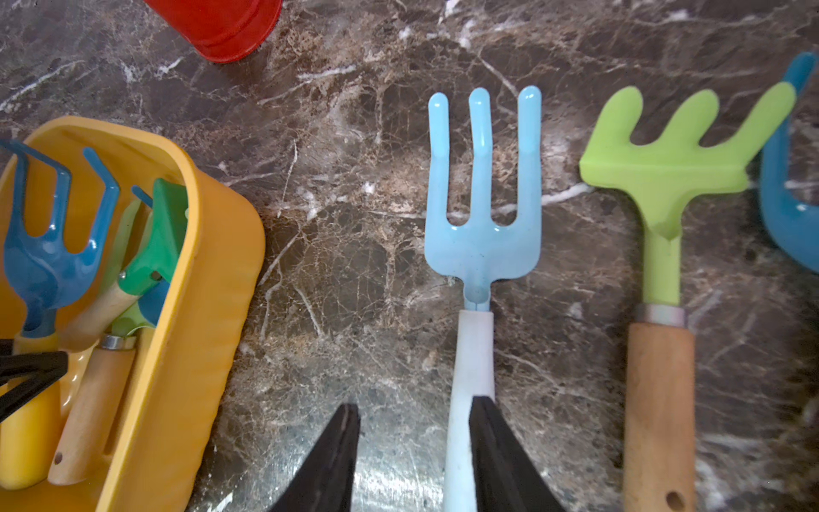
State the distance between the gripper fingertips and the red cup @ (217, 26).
11.1 in
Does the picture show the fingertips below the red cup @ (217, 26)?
yes
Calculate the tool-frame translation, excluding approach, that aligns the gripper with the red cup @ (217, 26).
5.8 in to the left and 5.4 in up
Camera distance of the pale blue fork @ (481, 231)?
6.4 in
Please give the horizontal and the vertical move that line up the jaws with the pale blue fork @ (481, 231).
1.5 in to the right and 1.1 in up
